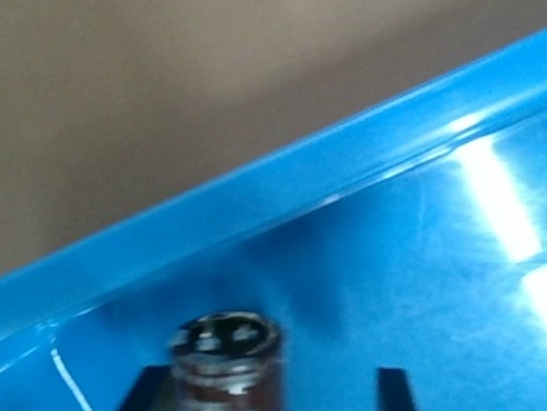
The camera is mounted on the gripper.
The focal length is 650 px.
How far away from the viewer does the point at (236, 184) sit in millimeters? Tell me briefly.
The depth at the point at (236, 184) is 142 mm.
What is the distance between the camera and the blue tray at (477, 103) in millimeters? Answer in a sentence.
The estimated depth of the blue tray at (477, 103) from the camera is 134 mm.
Depth to the point at (249, 258), please. Answer in millimeters. Answer in a sentence.
Seen from the camera, the point at (249, 258) lies at a depth of 175 mm.
What's the distance between the point at (361, 21) and the blue tray at (477, 103) in millimeters? Answer in a sentence.
The point at (361, 21) and the blue tray at (477, 103) are 45 mm apart.
how about the point at (392, 204), is it farther than 80 mm from the camera
Yes
